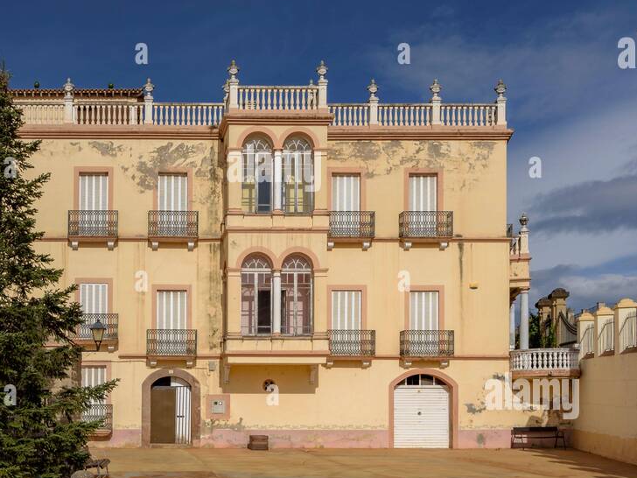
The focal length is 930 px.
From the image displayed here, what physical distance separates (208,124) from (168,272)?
17.4 ft

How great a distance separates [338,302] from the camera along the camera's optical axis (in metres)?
31.8

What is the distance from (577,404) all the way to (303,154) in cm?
1253

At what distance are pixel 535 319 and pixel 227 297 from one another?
21.7 metres

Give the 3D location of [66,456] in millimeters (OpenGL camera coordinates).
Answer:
(-4710, -4055, -17294)

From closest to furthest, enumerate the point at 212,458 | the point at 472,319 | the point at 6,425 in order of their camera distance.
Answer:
the point at 6,425 → the point at 212,458 → the point at 472,319

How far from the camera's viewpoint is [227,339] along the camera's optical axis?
100 ft

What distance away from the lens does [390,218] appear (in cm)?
3210

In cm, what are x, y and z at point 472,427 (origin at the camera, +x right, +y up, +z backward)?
(520, -639, -3212)

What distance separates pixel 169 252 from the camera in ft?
104

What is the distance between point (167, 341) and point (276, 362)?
379cm

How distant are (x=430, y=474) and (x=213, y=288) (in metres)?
11.3

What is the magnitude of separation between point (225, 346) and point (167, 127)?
776 centimetres

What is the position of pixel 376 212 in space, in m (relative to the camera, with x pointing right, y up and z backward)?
(1.99, 0.92, -32.10)

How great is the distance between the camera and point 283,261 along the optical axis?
30.9 meters

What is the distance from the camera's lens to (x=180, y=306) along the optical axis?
104ft

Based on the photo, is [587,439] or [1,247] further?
[587,439]

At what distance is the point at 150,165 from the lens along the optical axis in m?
31.8

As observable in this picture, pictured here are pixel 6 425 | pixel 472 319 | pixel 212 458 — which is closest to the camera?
pixel 6 425

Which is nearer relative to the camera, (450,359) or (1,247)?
(1,247)

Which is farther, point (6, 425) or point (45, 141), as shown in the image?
point (45, 141)

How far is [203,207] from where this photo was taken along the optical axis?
31922 millimetres

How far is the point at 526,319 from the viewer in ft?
114
